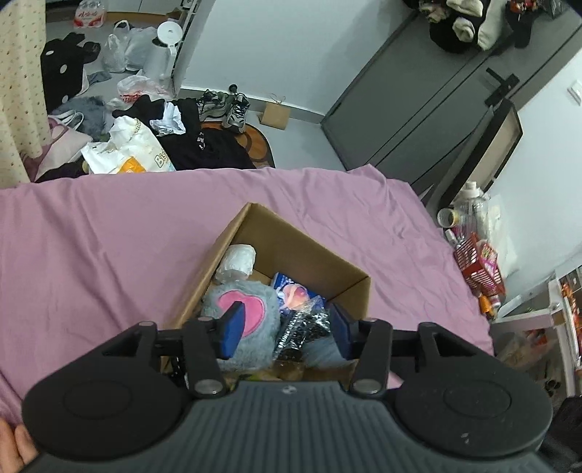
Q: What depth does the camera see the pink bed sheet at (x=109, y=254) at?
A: 9 in
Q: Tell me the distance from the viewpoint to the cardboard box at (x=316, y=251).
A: 11 in
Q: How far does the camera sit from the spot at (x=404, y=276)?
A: 18 in
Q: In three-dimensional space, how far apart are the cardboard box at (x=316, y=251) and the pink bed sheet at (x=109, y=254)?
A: 9 in
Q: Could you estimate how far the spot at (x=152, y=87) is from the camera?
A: 32 in
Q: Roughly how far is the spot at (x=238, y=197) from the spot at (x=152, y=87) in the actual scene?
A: 33 in
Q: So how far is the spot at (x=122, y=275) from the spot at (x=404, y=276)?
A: 17 in
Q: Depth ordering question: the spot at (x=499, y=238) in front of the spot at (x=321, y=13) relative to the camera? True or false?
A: True
